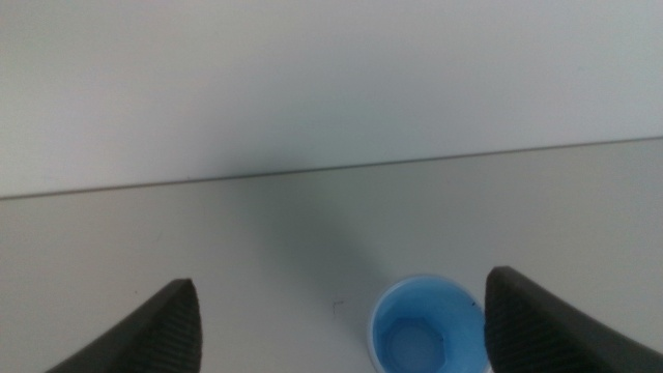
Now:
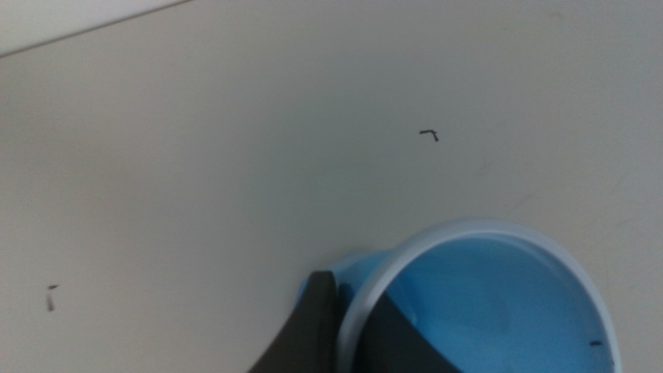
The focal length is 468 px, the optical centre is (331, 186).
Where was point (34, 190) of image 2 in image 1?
[471, 259]
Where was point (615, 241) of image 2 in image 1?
out of view
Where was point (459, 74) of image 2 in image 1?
out of view
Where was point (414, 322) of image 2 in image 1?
on the gripper
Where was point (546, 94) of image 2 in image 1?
out of view
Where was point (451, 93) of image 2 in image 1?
out of view
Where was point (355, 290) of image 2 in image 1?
on the gripper
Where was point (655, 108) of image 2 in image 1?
out of view
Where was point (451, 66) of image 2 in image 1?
out of view
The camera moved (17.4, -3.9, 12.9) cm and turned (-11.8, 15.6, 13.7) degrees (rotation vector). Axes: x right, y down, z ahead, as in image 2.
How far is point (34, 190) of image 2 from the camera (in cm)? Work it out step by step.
In image 1: (471, 259)
Lens distortion: small
Without the rotation = (471, 259) rotated by (11.8, -15.6, -13.7) degrees = (341, 143)
Shift in x = 341 − 34 = 307 px
Pixels from centre = 341 − 331 = 10 px
Depth = (focal length × move right − pixels from centre × move ahead) / shift = (468 × 17.4 − 10 × 12.9) / 307 = (8143.2 − 129) / 307 = 8014.2 / 307 = 26.1 cm
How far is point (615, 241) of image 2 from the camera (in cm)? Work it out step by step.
In image 1: out of view, so can't triangulate
Depth ≈ 32.0 cm
